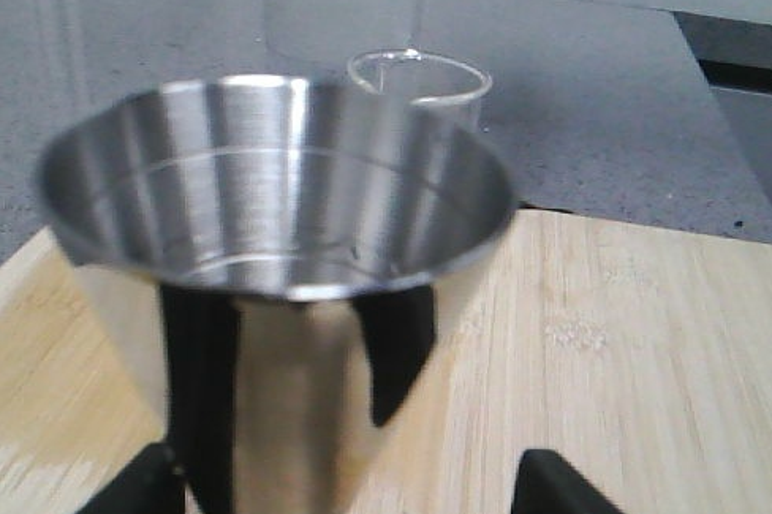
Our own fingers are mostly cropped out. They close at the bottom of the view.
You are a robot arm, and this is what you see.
Say whether the wooden board at 685,364 is less than 200 mm from the pincer tips. (yes/no) Yes.
